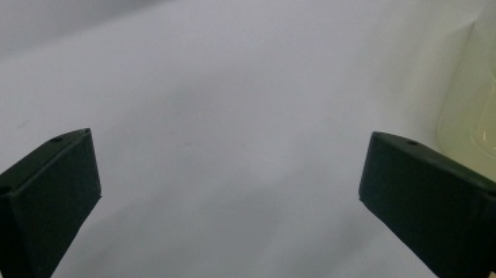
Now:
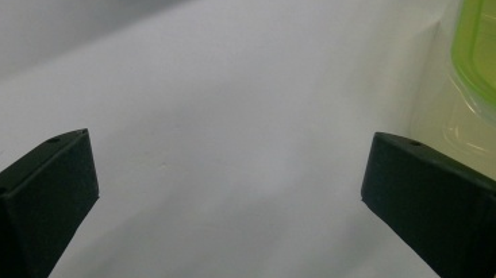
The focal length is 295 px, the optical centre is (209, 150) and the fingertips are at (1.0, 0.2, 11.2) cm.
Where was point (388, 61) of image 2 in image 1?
[418, 60]
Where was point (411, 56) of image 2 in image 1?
[443, 56]
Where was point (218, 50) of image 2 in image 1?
[245, 36]
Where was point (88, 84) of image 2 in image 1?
[110, 61]
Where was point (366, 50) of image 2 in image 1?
[396, 48]
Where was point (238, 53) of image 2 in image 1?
[265, 41]
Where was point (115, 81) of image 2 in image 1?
[138, 60]
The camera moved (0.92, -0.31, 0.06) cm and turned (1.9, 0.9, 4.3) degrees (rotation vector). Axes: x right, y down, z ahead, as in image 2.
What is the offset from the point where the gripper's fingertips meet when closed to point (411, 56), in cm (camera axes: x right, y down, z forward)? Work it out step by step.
Match in image 1: (443, 56)
Lens distortion: small
Without the rotation = (443, 56) rotated by (-1.9, -0.9, -4.3) degrees = (426, 51)
Shift in x = 426 - 411 = 15 px
Pixels from centre = 426 - 209 = 217 px
Depth = (focal length · move right - pixels from centre · move ahead) / shift = (295 · 0.92 - 217 · 0.06) / 15 = (271.4 - 13.02) / 15 = 258.38 / 15 = 17.2 cm
Right of the camera ≈ 11.9 cm
Down from the camera ≈ -5.6 cm
Offset = (right, down, depth) - fingertips = (11.9, -5.6, 17.2) - (1.0, 0.2, 11.2) = (10.9, -5.8, 6.0) cm
If I closed now, would that point be between the fingertips? no
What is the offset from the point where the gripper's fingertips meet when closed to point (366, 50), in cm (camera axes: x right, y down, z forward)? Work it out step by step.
Match in image 1: (396, 48)
Lens distortion: small
Without the rotation = (396, 48) rotated by (-1.9, -0.9, -4.3) degrees = (380, 47)
Shift in x = 380 - 366 = 14 px
Pixels from centre = 380 - 209 = 171 px
Depth = (focal length · move right - pixels from centre · move ahead) / shift = (295 · 0.92 - 171 · 0.06) / 14 = (271.4 - 10.26) / 14 = 261.14 / 14 = 18.7 cm
Right of the camera = (x - centre x) · depth / focal length = (366 - 209) · 18.7 / 295 = 10.0 cm
Down from the camera = (y - centre y) · depth / focal length = (50 - 150) · 18.7 / 295 = -6.3 cm
Offset = (right, down, depth) - fingertips = (10.0, -6.3, 18.7) - (1.0, 0.2, 11.2) = (9.0, -6.5, 7.5) cm
If I closed now, would that point be between the fingertips? no
